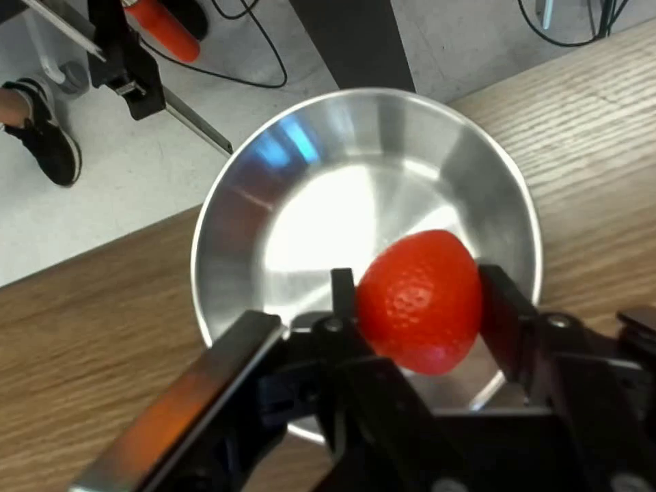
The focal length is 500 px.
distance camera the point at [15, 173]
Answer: 124.7 centimeters
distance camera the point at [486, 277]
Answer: 16.1 centimeters
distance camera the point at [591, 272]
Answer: 19.2 centimeters
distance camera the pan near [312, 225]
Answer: 23.4 centimeters
